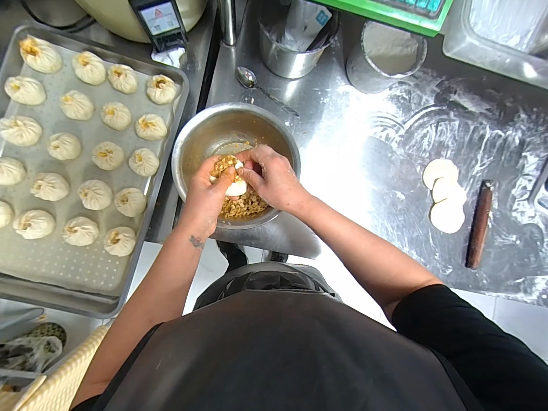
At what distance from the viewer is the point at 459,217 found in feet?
2.20

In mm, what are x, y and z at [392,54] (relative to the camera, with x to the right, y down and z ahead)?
(305, -390, 604)

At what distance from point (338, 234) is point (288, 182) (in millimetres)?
110

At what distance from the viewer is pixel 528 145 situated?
2.302 feet

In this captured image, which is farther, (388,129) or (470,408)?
(388,129)

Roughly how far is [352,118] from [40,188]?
2.476 feet

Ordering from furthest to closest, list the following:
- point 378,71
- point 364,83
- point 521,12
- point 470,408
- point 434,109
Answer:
point 434,109 > point 364,83 > point 378,71 > point 521,12 > point 470,408

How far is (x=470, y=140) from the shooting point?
0.68 metres

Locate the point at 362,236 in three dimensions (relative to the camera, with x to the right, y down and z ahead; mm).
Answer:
(132, 47, 350)

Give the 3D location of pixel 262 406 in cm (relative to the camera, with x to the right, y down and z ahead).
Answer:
(-0.8, 14.8, 17.3)

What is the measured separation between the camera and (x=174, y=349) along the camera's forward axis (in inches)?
9.15

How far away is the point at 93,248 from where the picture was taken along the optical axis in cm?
55.0

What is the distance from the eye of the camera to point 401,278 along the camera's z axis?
13.01 inches

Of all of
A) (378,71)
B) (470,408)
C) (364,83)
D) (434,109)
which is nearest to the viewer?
(470,408)

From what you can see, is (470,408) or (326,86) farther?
(326,86)

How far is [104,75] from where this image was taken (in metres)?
0.54

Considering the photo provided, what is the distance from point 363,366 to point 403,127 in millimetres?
653

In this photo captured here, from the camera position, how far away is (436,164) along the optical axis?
0.66m

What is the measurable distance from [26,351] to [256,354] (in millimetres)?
1458

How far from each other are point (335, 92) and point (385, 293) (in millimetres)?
523

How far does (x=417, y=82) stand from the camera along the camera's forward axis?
0.67 metres

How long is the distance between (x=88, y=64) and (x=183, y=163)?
302 mm

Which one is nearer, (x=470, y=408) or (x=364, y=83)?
(x=470, y=408)
